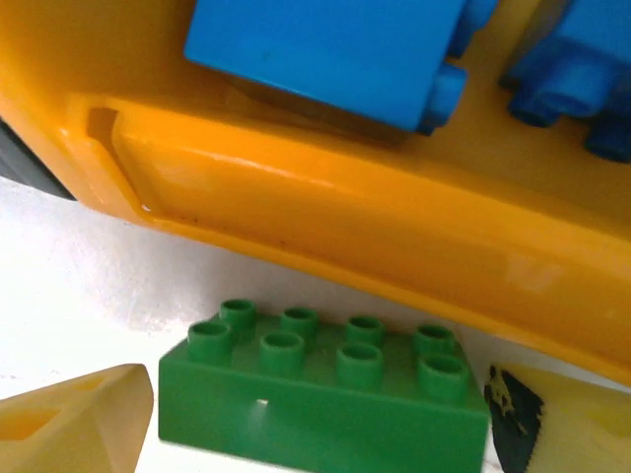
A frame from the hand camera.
Depth reading at pixel (111, 129)? No need to be exact. Use a full sentence. Pixel (111, 129) sits 52 millimetres from the camera.
Verify: pixel (291, 156) has smaller depth from the camera than pixel (491, 438). Answer yes or no. yes
How far from the camera would you say pixel (145, 205) is? No need to be exact. Use a full sentence. The estimated depth of pixel (145, 205) from the camera is 65 millimetres.
Depth to pixel (61, 429), please. No need to be exact. Use a full sentence. Looking through the camera, pixel (61, 429) is about 63 millimetres away.
distance camera pixel (489, 112)
No need to be exact. Use a full sentence. The camera's distance to pixel (489, 112) comes out to 81 millimetres.
is pixel (486, 47) closer than 50 millimetres to the camera
Answer yes or no. no
how far away is pixel (491, 438) from pixel (145, 205)
No need to be exact. Use a full sentence. The real-world distance between pixel (145, 205) and pixel (491, 438) is approximately 99 millimetres.
